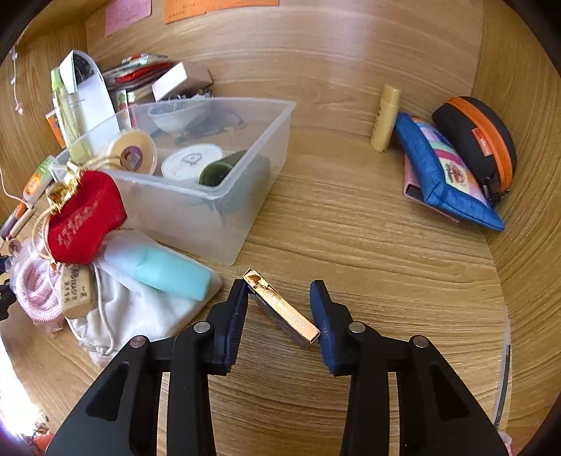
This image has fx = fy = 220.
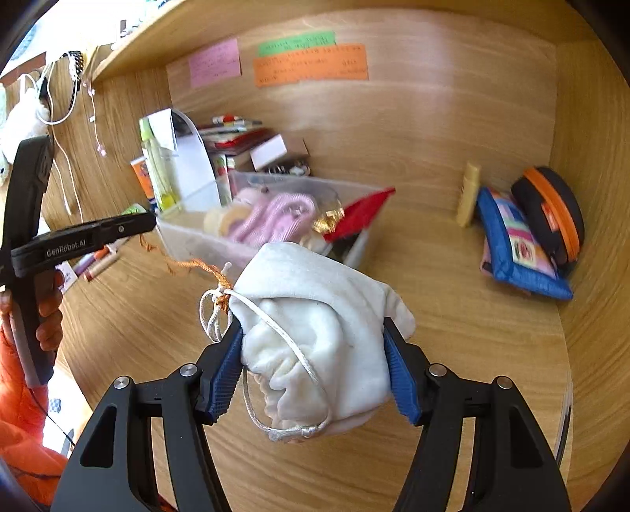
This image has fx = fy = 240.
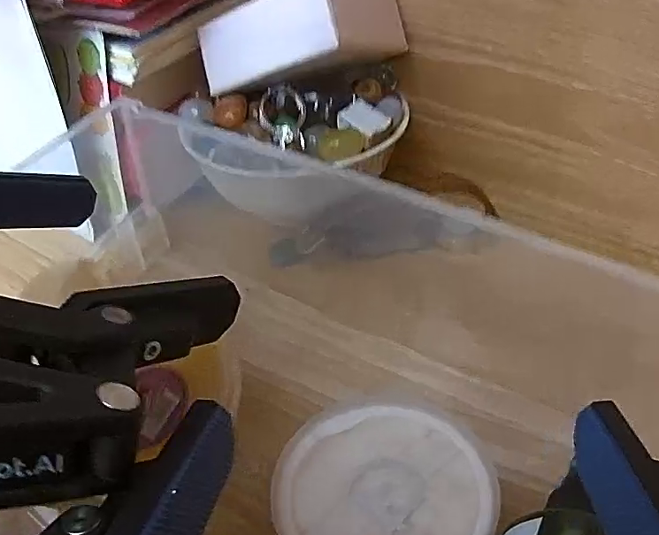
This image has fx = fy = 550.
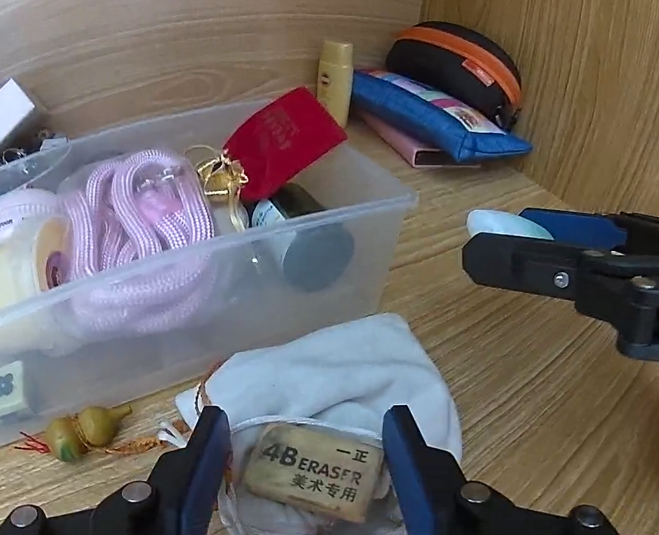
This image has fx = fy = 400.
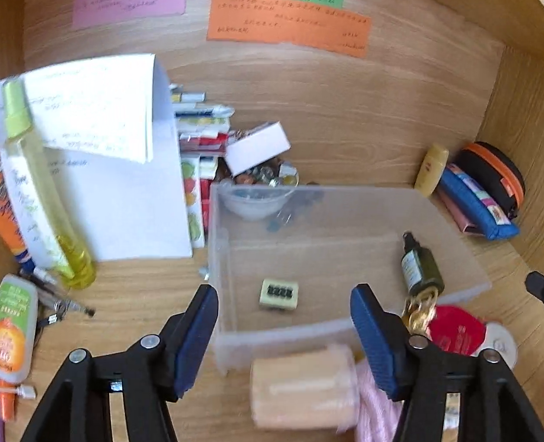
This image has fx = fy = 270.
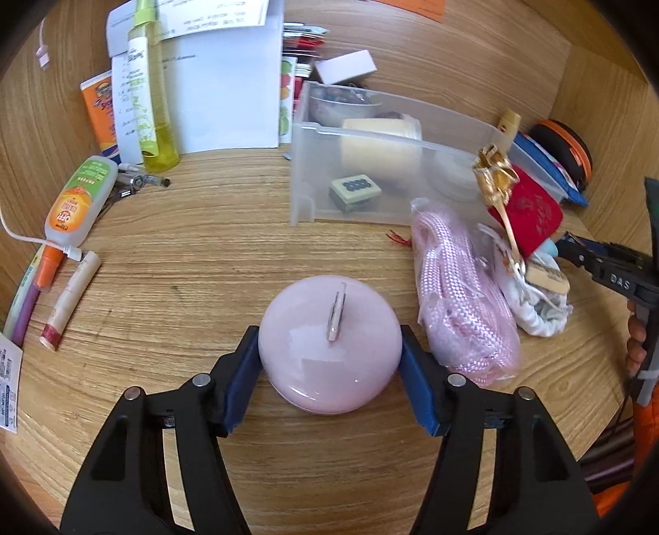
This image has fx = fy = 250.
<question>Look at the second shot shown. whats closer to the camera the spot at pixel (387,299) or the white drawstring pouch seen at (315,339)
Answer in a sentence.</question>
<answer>Between the spot at pixel (387,299) and the white drawstring pouch seen at (315,339), the lens is nearest to the white drawstring pouch seen at (315,339).</answer>
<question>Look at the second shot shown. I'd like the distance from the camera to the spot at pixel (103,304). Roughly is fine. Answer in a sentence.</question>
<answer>The spot at pixel (103,304) has a depth from the camera of 0.26 meters.</answer>
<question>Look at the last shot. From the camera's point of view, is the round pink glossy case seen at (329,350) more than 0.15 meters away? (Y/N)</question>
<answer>N</answer>
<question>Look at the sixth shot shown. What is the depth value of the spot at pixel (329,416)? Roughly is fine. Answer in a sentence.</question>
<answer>The camera sees the spot at pixel (329,416) at a depth of 0.11 meters.</answer>
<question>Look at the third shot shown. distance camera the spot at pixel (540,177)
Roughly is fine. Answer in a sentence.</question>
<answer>The camera is separated from the spot at pixel (540,177) by 0.27 meters.</answer>
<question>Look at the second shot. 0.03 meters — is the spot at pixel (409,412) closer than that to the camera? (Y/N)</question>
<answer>N</answer>
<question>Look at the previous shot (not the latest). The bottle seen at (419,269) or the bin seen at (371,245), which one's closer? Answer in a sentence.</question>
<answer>Comparing the bin seen at (371,245) with the bottle seen at (419,269), the nearer to the camera is the bottle.</answer>
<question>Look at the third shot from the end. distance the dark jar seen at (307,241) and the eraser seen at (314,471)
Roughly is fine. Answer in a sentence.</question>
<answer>Between the dark jar seen at (307,241) and the eraser seen at (314,471), the distance is 0.08 meters.</answer>
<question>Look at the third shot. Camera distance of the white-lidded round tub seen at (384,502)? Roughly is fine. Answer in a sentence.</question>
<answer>Relative to the camera, the white-lidded round tub seen at (384,502) sits at a depth of 0.14 meters.</answer>
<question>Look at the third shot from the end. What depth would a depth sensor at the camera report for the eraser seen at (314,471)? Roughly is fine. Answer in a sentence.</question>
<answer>The eraser seen at (314,471) has a depth from the camera of 0.10 meters.</answer>
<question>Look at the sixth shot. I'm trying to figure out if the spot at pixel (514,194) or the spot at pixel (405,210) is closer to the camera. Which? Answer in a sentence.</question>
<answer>Of the spot at pixel (514,194) and the spot at pixel (405,210), nearest the camera position is the spot at pixel (514,194).</answer>
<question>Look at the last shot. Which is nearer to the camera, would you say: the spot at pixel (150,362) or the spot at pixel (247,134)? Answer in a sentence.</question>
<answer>Looking at the spot at pixel (150,362) and the spot at pixel (247,134), what sits nearer the lens is the spot at pixel (150,362).</answer>
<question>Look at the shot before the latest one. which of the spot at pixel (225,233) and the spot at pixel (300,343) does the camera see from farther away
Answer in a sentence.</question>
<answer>Comparing the spot at pixel (225,233) with the spot at pixel (300,343), the object at greater depth is the spot at pixel (225,233).</answer>
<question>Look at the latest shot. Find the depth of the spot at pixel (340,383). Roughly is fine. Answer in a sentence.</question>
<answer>The z-distance from the camera to the spot at pixel (340,383) is 0.09 meters.</answer>
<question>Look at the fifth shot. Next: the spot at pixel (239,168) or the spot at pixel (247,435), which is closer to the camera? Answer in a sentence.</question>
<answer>Between the spot at pixel (239,168) and the spot at pixel (247,435), the one more in the foreground is the spot at pixel (247,435).</answer>
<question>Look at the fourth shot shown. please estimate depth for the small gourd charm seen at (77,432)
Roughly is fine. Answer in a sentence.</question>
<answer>The z-distance from the camera to the small gourd charm seen at (77,432) is 0.13 meters.</answer>
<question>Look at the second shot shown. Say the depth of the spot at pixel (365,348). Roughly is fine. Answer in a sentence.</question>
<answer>The range from the camera to the spot at pixel (365,348) is 0.09 meters.</answer>
